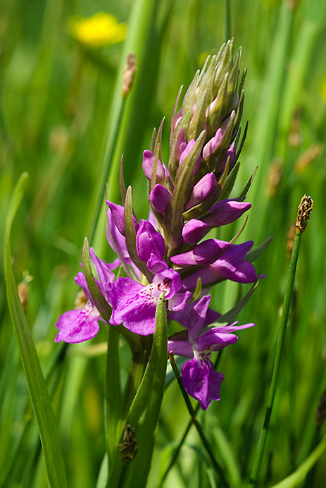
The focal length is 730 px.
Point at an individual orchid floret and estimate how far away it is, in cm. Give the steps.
Position in the image: (201, 354)
Edge pixels: (201, 407), (207, 295)
Apparent size = √((207 − 201)² + (407 − 295)²) = 112 px
Real size ≈ 2.0 cm
Depth = focal length × real size ÷ apparent size = 730 × 2.0 ÷ 112 = 13.0 cm
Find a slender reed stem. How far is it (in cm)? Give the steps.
Position in the image: (277, 357)
Edge pixels: (254, 486), (298, 230)
Apparent size = √((298 − 254)² + (486 − 230)²) = 260 px
Real size ≈ 4.6 cm
Depth = focal length × real size ÷ apparent size = 730 × 4.6 ÷ 260 = 12.9 cm
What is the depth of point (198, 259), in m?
0.128
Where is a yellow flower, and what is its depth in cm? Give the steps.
Position in the image: (97, 29)
Edge pixels: (68, 28), (126, 31)
Apparent size = √((126 − 68)² + (31 − 28)²) = 58 px
Real size ≈ 2.5 cm
Depth = focal length × real size ÷ apparent size = 730 × 2.5 ÷ 58 = 31.5 cm
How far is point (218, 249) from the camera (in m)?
0.128
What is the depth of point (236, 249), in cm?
13.3
